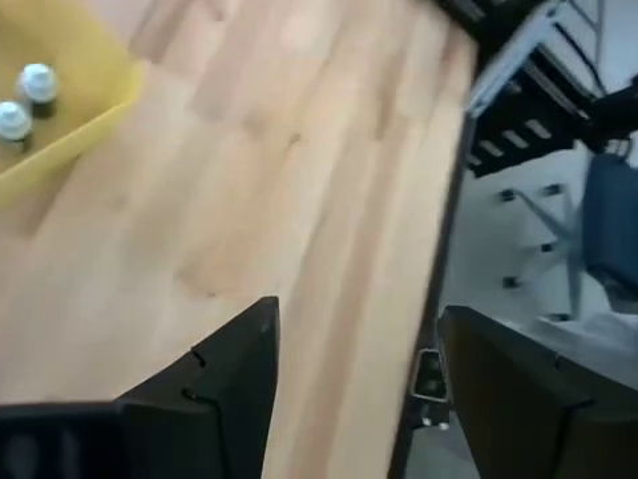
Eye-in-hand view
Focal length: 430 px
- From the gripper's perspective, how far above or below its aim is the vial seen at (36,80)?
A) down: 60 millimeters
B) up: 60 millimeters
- B
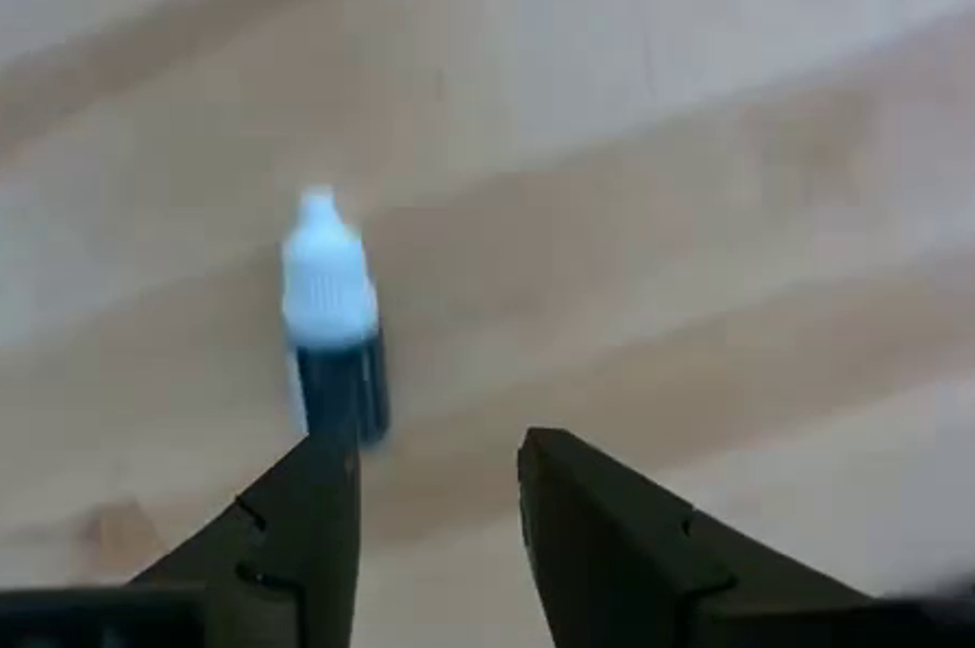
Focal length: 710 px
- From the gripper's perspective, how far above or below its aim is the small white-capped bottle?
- Up: 19 millimeters
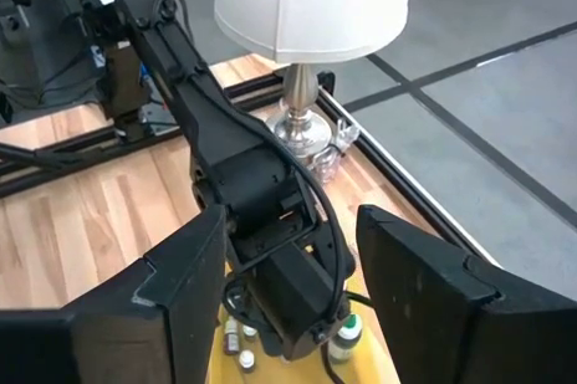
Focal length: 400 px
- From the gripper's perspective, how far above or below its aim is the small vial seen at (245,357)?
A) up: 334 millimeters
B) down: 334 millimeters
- B
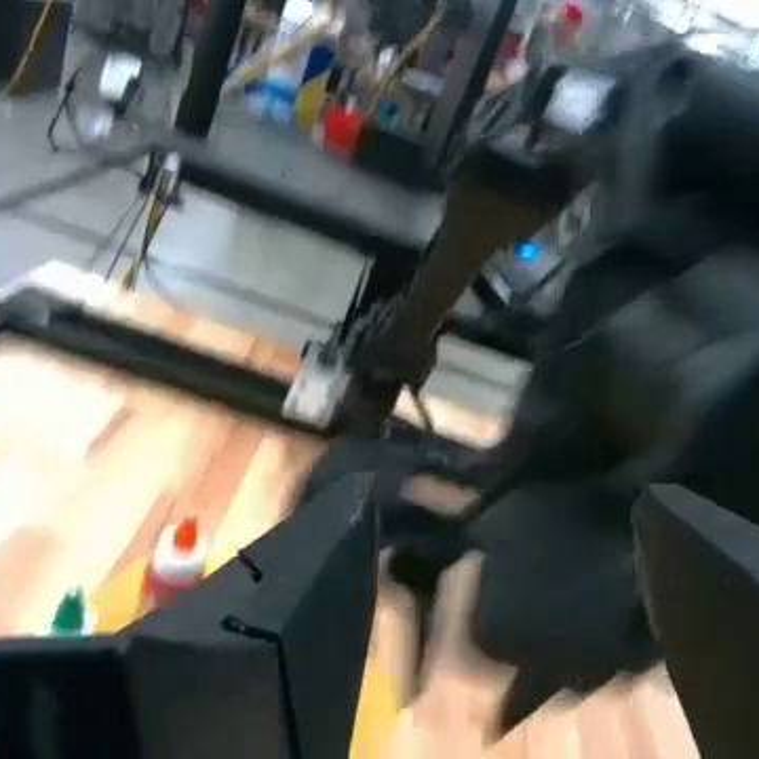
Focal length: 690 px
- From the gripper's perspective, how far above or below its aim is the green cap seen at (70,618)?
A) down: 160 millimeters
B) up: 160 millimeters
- A
